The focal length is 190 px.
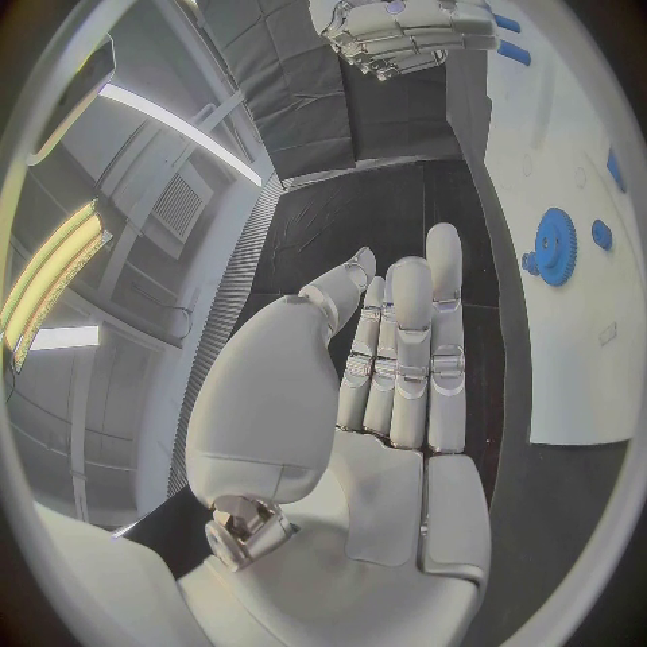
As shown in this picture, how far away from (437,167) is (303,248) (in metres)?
0.890

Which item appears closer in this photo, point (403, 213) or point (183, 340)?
point (403, 213)

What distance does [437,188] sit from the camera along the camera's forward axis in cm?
76.3

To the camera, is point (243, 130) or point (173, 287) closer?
point (173, 287)

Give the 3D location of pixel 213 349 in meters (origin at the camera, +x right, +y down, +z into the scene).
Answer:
(-0.771, 0.133, 1.107)

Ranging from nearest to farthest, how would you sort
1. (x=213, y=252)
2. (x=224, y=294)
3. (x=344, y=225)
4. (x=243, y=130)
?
(x=344, y=225), (x=224, y=294), (x=213, y=252), (x=243, y=130)

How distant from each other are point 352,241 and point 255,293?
0.642 meters

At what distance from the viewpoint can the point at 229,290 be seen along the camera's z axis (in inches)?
49.42

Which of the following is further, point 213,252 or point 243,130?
point 243,130

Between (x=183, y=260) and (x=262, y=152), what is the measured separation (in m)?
1.715

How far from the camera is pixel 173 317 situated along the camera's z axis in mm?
1433

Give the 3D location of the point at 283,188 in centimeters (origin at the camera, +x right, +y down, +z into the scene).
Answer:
(-38.6, -98.6, 144.4)

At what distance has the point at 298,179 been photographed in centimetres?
139.2

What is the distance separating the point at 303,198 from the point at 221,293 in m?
0.857

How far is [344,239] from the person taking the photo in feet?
3.034

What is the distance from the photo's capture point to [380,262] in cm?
78.5

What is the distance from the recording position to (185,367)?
3.901 ft

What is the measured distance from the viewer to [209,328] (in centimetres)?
121.3

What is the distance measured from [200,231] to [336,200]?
1573mm

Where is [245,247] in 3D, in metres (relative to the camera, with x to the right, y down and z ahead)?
(-0.665, -0.515, 1.373)

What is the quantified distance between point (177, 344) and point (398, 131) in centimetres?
210.3

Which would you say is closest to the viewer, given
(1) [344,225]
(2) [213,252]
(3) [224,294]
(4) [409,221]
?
(4) [409,221]

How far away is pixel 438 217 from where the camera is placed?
2.341ft
